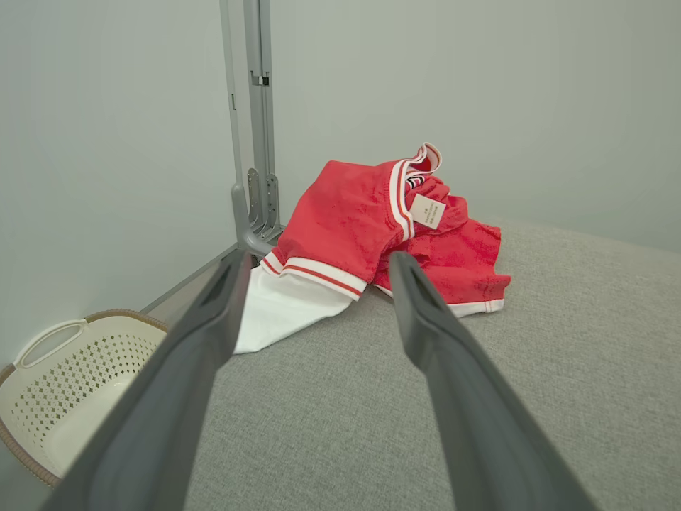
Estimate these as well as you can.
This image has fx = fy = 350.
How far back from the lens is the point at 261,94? 87 cm
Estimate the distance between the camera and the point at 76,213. 53 cm
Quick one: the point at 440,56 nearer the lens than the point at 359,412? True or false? False
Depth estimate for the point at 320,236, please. 34 cm
